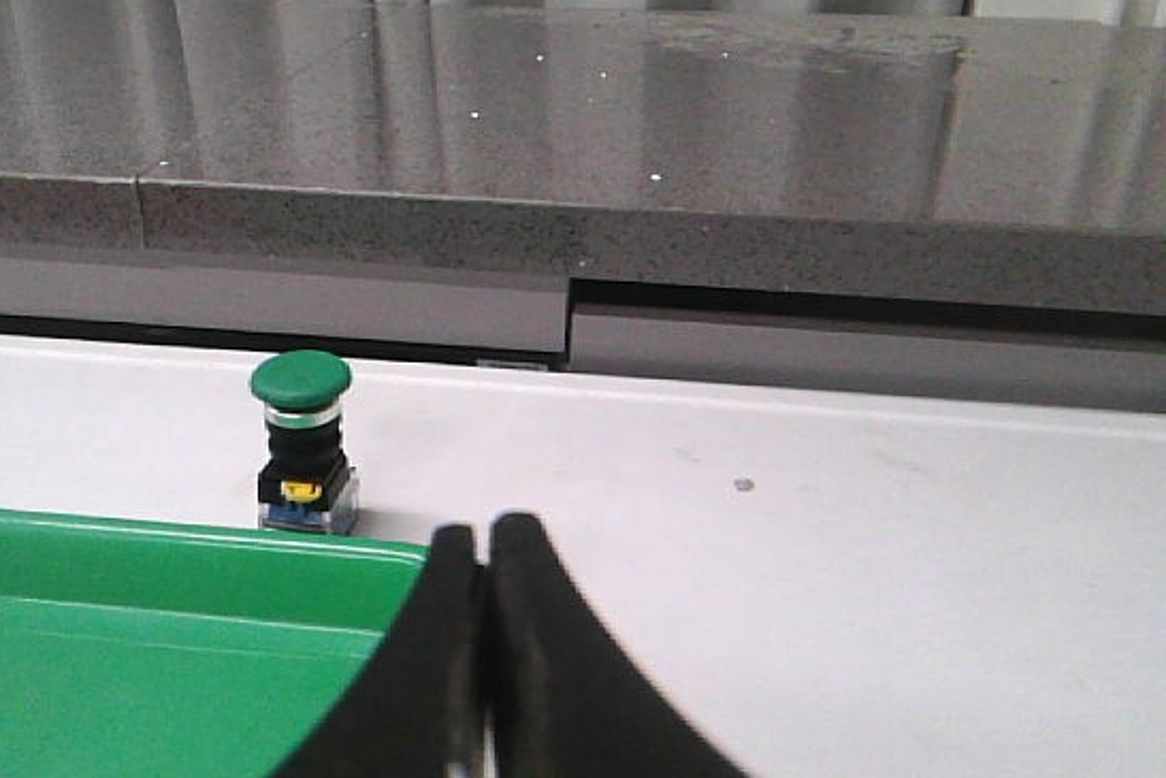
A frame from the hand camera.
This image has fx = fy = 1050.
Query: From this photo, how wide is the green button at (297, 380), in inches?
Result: approximately 1.4 inches
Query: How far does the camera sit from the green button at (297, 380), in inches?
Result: approximately 15.4 inches
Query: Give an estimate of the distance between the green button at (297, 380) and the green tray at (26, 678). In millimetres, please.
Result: approximately 134 millimetres
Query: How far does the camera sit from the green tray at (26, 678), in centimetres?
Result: approximately 35.6 centimetres
